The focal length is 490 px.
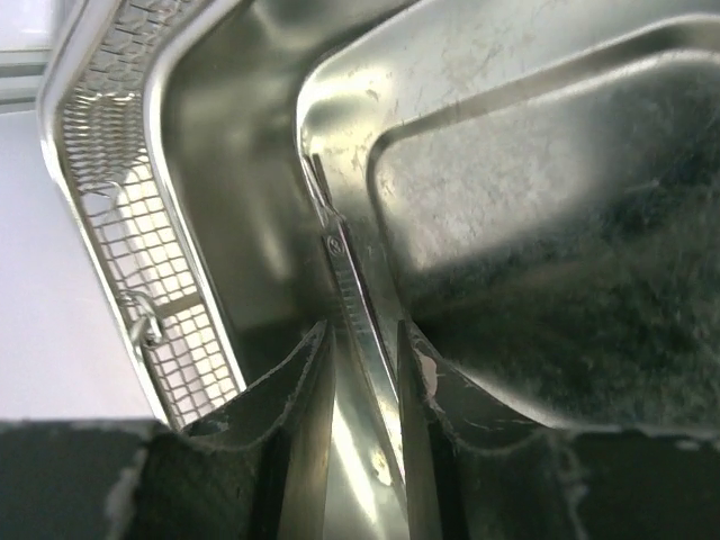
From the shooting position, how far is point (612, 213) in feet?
0.321

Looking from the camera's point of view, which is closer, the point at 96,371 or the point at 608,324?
the point at 608,324

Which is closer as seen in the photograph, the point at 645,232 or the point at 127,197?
the point at 645,232

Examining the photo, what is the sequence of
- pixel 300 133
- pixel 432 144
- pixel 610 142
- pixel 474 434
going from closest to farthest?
1. pixel 474 434
2. pixel 610 142
3. pixel 432 144
4. pixel 300 133

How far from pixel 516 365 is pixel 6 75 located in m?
0.390

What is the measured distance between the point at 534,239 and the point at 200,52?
88 mm

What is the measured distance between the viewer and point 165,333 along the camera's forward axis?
0.153 m

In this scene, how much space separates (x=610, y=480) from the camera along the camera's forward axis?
3.1 centimetres

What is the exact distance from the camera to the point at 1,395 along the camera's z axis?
12.18 inches

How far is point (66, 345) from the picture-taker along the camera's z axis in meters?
0.337

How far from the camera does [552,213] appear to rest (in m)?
0.106

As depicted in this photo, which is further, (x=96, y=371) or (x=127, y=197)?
(x=96, y=371)

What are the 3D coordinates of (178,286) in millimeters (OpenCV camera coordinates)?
(-59, 5, 160)

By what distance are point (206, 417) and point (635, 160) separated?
0.300 feet

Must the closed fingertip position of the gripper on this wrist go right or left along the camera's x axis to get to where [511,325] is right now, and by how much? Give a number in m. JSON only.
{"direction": "right", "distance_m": 0.036}

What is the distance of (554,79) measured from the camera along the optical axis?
97 mm

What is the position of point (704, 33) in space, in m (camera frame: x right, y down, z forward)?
(0.059, -0.041, 0.081)

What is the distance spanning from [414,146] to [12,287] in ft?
1.060

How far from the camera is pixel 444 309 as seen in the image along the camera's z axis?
13.2 cm

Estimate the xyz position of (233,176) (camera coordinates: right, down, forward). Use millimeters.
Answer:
(-35, -26, 134)

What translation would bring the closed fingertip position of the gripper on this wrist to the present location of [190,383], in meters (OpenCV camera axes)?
(-0.057, 0.018, 0.011)

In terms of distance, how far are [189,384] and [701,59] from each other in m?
0.157

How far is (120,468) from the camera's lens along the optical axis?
0.032 meters

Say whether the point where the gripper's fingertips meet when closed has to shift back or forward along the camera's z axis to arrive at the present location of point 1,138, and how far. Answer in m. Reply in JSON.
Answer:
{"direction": "forward", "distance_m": 0.195}

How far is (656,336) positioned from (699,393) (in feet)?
0.046

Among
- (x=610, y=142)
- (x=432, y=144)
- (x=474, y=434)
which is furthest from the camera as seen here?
(x=432, y=144)

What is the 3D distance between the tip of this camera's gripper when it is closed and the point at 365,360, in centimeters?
0.9
